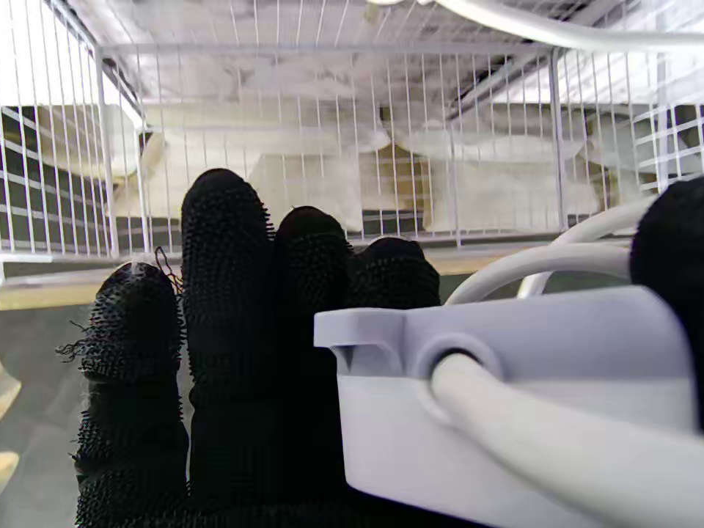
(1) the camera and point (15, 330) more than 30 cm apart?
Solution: yes
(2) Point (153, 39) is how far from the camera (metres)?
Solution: The camera is 0.297 m from point (153, 39).
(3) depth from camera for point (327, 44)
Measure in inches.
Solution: The camera is 12.6 in from point (327, 44).
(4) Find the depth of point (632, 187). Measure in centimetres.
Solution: About 91.4 cm from the camera.
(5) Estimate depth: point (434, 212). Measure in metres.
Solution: Its depth is about 0.795 m.
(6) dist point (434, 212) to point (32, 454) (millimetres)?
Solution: That's roughly 809 mm.
